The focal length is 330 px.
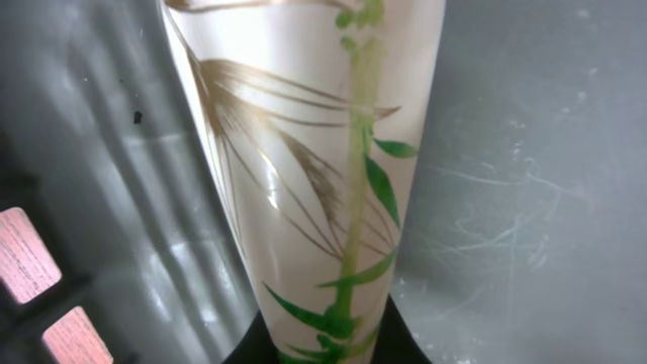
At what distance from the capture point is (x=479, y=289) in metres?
0.11

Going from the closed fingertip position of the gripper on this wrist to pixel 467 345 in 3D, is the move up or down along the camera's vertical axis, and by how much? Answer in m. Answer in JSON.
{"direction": "down", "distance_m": 0.026}

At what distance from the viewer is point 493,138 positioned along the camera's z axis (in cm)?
9.4

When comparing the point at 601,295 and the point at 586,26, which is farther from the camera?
the point at 601,295

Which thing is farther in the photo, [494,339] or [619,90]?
[494,339]

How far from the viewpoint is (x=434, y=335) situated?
11.9cm

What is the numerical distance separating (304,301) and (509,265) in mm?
77

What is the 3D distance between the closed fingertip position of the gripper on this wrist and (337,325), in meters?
0.03

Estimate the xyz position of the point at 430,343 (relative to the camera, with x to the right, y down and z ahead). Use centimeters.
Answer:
(3.9, 5.9, 12.0)

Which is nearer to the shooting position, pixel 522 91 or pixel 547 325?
pixel 522 91

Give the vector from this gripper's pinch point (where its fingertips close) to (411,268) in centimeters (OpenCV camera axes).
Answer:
(3.1, -0.5, 1.6)

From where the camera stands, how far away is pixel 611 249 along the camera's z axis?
101 mm

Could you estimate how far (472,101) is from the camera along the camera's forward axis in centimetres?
9.1

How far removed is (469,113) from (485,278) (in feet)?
0.18

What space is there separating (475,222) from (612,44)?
0.190 ft

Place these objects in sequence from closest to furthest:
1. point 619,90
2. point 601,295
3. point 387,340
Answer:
point 387,340
point 619,90
point 601,295

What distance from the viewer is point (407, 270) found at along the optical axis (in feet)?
0.36

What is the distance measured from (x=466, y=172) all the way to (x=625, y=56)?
0.05 meters

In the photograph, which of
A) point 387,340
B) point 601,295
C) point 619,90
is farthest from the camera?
point 601,295

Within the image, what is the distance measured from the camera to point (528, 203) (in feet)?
0.33

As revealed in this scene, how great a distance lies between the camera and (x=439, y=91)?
90mm

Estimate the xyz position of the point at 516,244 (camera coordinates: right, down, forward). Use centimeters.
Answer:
(6.1, 1.9, 10.4)

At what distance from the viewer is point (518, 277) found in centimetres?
10.8

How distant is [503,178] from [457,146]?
0.02m

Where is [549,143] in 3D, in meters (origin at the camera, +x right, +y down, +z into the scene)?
(0.064, -0.011, 0.092)

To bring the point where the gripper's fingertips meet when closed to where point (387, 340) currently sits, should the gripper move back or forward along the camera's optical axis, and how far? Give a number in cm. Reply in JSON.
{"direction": "back", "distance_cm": 3.3}

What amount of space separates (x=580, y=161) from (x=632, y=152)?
0.01 metres
